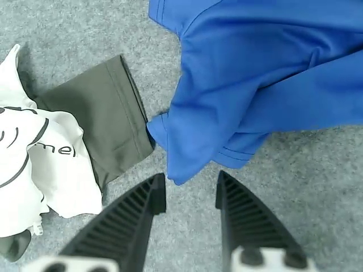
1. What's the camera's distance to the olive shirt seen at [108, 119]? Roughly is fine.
25 cm.
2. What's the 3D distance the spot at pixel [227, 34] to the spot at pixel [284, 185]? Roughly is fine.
15 cm.
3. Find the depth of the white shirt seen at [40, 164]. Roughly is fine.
23 cm.
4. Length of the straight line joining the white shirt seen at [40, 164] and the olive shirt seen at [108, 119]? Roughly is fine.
7 cm.
